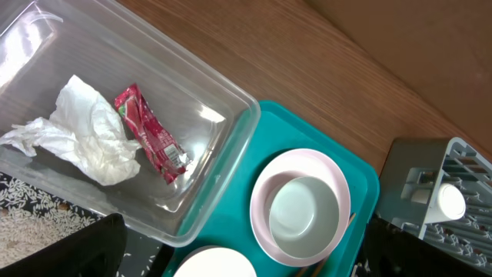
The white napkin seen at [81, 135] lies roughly 27.1 cm from the fingertips.
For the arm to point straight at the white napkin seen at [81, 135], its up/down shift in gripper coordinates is 4.9 cm down.
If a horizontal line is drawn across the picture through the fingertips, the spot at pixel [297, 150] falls above it.
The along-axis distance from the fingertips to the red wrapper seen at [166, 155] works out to 22.3 cm.
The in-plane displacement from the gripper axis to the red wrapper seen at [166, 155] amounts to 10.9 cm to the left and 9.6 cm down.
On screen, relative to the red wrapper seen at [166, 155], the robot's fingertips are lower.
